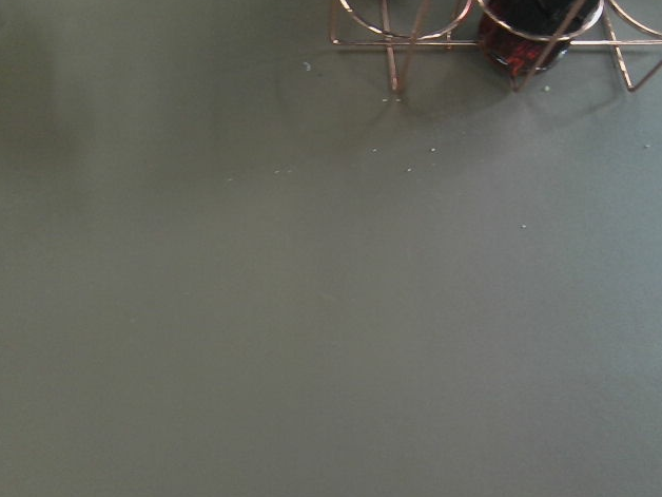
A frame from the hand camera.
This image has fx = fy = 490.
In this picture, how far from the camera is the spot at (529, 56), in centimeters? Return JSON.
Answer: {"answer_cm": 33.6}
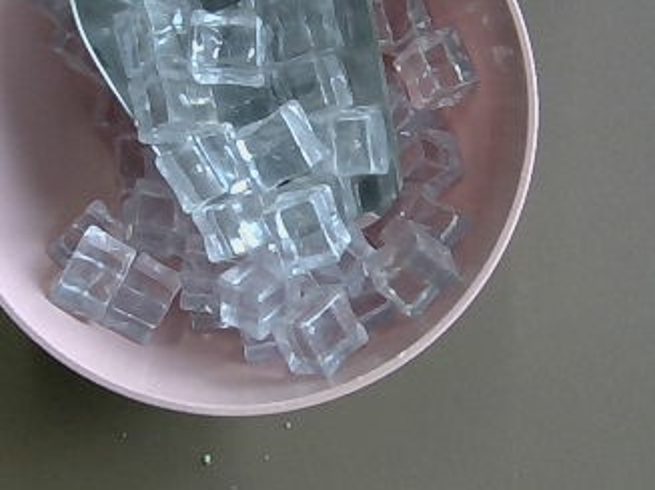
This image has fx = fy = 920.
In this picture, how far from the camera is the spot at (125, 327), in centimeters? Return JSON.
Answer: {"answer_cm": 33.6}
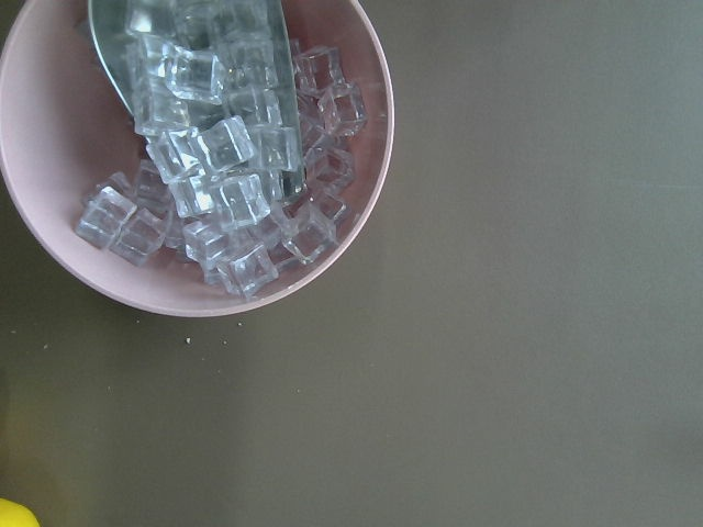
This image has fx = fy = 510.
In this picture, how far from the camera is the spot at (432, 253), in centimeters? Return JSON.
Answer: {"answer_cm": 35.4}
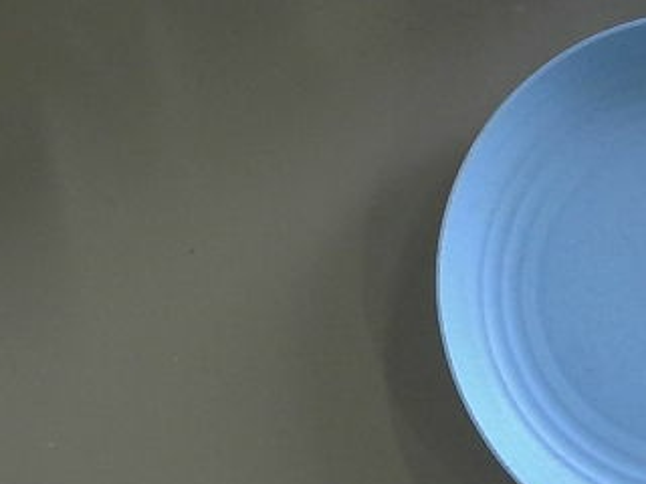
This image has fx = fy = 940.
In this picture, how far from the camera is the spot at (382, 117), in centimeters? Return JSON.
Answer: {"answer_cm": 41.1}
